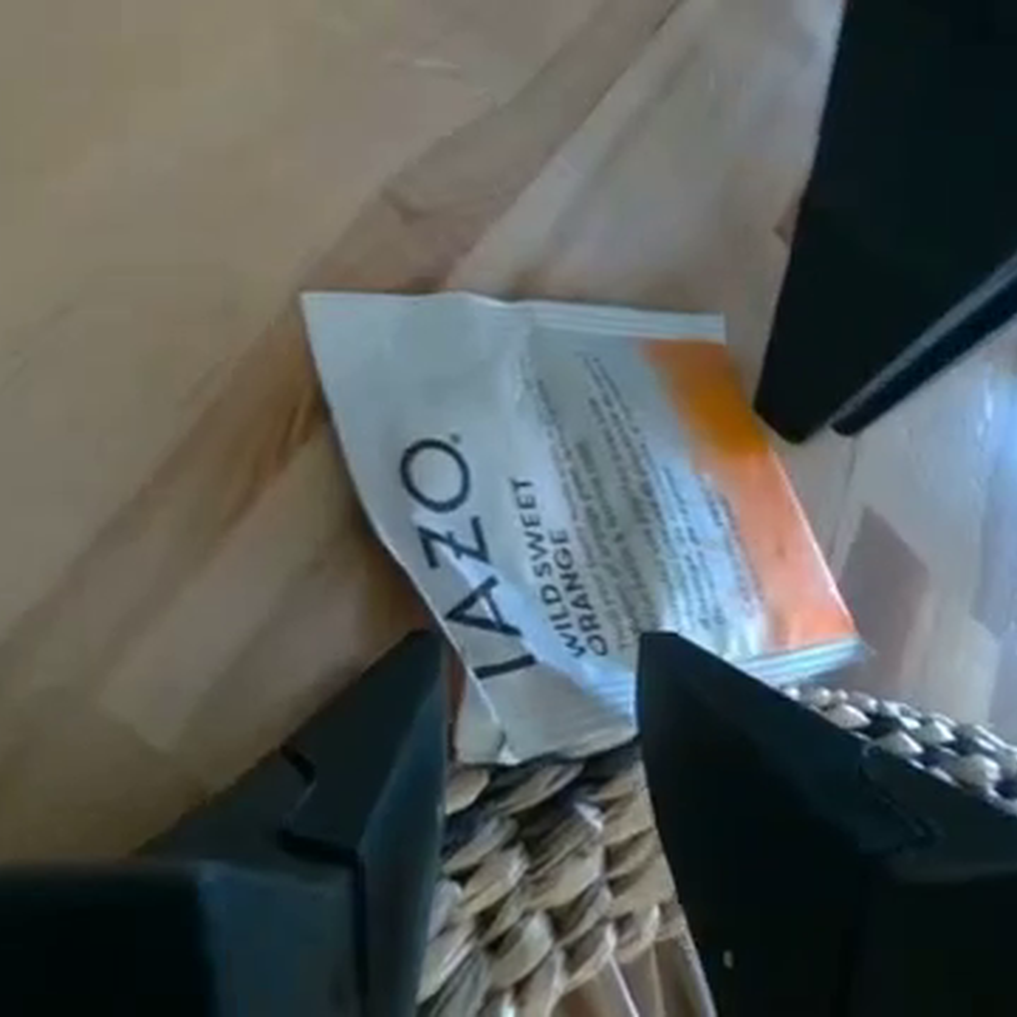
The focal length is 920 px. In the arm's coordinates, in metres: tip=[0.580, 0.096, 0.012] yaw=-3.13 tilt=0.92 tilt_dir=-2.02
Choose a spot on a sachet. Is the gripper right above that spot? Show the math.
Sachet: at (495, 718)
Spot straight below the gripper: (550, 670)
Error right in the image ~ -0.007 m
Error up in the image ~ -0.007 m
Image right, in the arm's axes = (cos(yaw), sin(yaw)) = (cos(-3.13), sin(-3.13)) = (-1.000, -0.012)
Image up, in the arm's axes = (-sin(yaw), cos(yaw)) = (0.012, -1.000)
Move = error right * image right + error up * image up = -0.007 * (-1.000, -0.012) + (-0.007) * (0.012, -1.000) = (0.007, 0.007) m
New position = tip + move = (0.580, 0.096) + (0.007, 0.007) = (0.587, 0.103) m
Distance to move = sqrt(0.007**2 + 0.007**2) = 0.010 m
Lined up (within 0.02 m)? 0.010 < 0.02, so yes
